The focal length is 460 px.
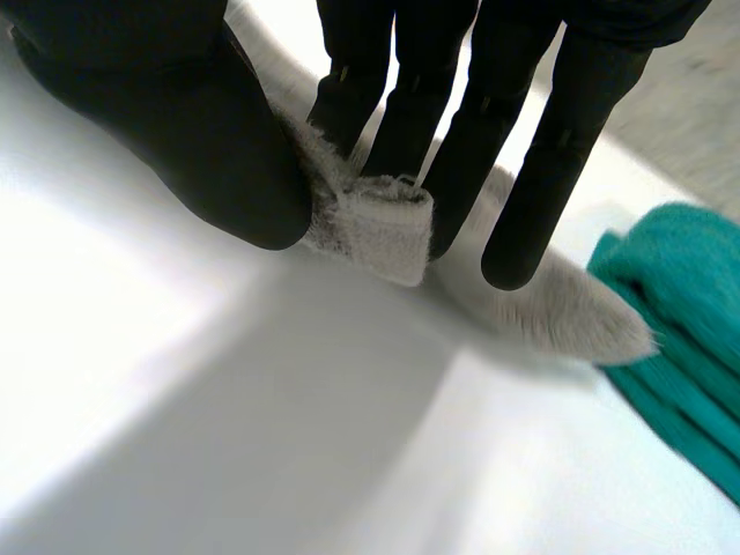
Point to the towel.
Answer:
(377, 227)

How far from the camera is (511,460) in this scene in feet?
0.599

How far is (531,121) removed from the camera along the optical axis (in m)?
0.471

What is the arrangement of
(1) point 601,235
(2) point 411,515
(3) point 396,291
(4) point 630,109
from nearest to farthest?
(2) point 411,515
(3) point 396,291
(1) point 601,235
(4) point 630,109

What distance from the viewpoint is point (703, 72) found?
0.483 metres

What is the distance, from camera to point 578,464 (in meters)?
0.195

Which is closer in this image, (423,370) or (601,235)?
(423,370)

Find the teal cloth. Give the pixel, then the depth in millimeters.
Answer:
[681,335], 220 millimeters

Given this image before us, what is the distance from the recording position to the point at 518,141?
1.391ft

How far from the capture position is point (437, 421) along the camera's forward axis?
18.1 cm

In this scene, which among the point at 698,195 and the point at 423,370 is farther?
the point at 698,195

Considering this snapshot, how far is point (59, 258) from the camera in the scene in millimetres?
161

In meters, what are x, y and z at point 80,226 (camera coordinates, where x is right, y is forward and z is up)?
(-0.108, 0.171, 0.018)

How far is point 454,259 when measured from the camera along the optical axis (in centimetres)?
22.6

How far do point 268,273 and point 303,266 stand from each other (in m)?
0.016

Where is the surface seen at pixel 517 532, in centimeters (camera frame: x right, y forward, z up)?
(5.5, 16.4, -9.4)

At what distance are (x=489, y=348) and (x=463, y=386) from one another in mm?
28

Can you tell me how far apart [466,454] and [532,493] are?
30mm

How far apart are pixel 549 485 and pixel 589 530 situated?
21mm
